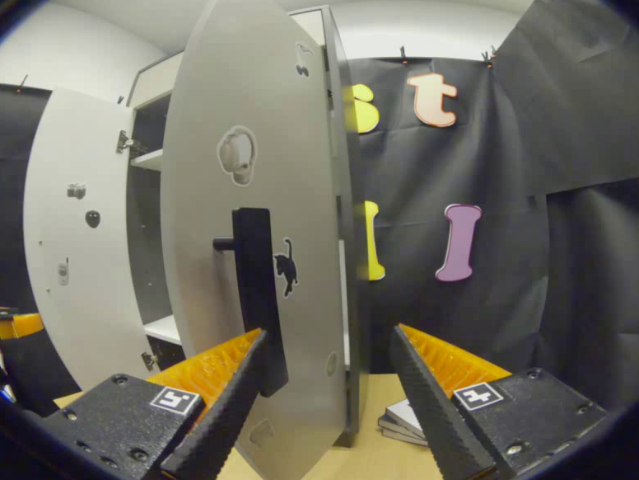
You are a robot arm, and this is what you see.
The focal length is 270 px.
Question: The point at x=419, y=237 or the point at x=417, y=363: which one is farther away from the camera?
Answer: the point at x=419, y=237

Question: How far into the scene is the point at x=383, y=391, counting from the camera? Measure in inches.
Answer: ~25.5 in

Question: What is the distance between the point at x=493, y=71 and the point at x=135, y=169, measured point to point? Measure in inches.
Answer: ~51.0 in

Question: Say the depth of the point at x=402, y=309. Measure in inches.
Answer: ~33.0 in

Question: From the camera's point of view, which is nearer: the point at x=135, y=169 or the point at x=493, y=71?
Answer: the point at x=135, y=169

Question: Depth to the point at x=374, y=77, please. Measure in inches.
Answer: ~31.2 in

